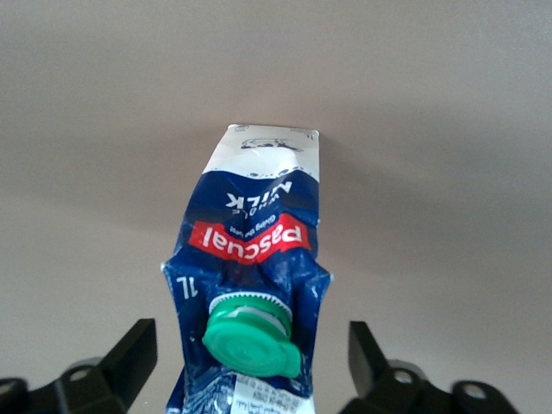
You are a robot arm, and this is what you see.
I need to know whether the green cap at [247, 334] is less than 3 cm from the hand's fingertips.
nope
